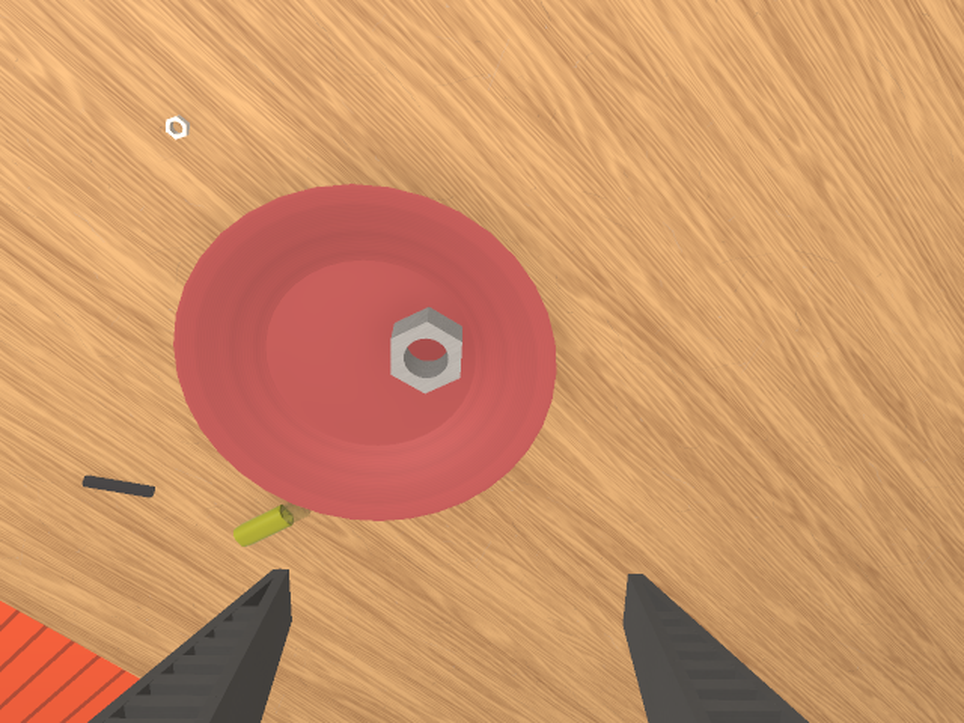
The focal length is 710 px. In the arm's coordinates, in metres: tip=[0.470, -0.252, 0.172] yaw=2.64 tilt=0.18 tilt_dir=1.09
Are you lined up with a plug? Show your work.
Plug: pixel (268, 523)
Going straight down, the gripper lands at: (464, 257)
Gap right in the picture ≈ -0.121 m
Gap up in the picture ≈ -0.184 m
Picture right, in the arm's axes = (cos(yaw), sin(yaw)) = (cos(2.64), sin(2.64)) = (-0.877, 0.481)
Picture up, in the arm's axes = (-sin(yaw), cos(yaw)) = (-0.481, -0.877)
Move = gap right × picture right + gap up × picture up = -0.121 × (-0.877, 0.481) + (-0.184) × (-0.481, -0.877) = (0.195, 0.103) m
Goal = tip + move = (0.470, -0.252) + (0.195, 0.103) = (0.665, -0.149) m
Distance to move = √(0.195² + 0.103²) = 0.221 m
Lined up (within 0.02 m)? 0.221 ≥ 0.02, so no
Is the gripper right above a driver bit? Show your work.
Driver bit: pixel (118, 485)
Going straight down, the gripper lands at: (464, 257)
Gap right in the picture ≈ -0.215 m
Gap up in the picture ≈ -0.160 m
Picture right, in the arm's axes = (cos(yaw), sin(yaw)) = (cos(2.64), sin(2.64)) = (-0.877, 0.481)
Picture up, in the arm's axes = (-sin(yaw), cos(yaw)) = (-0.481, -0.877)
Move = gap right × picture right + gap up × picture up = -0.215 × (-0.877, 0.481) + (-0.160) × (-0.481, -0.877) = (0.266, 0.037) m
Goal = tip + move = (0.470, -0.252) + (0.266, 0.037) = (0.736, -0.215) m
Distance to move = √(0.266² + 0.037²) = 0.269 m
Lined up (within 0.02 m)? 0.269 ≥ 0.02, so no
